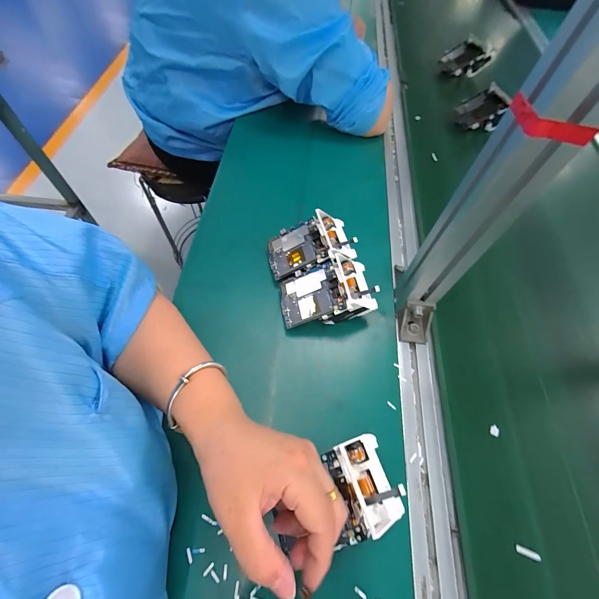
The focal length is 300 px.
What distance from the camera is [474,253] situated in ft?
0.94

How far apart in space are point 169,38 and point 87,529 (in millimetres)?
726

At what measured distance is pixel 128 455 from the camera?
202 millimetres

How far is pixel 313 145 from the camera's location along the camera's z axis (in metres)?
0.57

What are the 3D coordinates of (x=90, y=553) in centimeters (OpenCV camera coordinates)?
(-12.2, 14.8, 17.5)

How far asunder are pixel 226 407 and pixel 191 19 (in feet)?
2.17

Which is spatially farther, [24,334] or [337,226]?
[337,226]

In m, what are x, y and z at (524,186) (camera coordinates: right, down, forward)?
(0.164, -0.082, 0.219)

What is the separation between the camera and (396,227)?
1.601ft

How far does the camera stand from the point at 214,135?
650mm

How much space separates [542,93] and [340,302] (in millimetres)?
239

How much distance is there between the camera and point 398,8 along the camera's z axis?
0.89m

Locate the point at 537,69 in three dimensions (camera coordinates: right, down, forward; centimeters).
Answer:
(14.6, -14.1, 18.3)

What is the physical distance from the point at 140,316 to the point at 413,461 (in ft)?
1.03

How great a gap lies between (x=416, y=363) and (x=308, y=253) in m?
0.20

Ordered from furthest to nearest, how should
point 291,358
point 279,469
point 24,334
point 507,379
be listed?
point 507,379
point 291,358
point 279,469
point 24,334

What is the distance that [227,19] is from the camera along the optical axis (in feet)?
1.63

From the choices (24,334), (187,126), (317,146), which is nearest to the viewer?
(24,334)

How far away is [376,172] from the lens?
21.19 inches

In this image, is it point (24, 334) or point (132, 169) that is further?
point (132, 169)

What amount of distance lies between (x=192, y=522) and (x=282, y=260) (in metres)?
0.31

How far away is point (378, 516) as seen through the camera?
0.27 meters
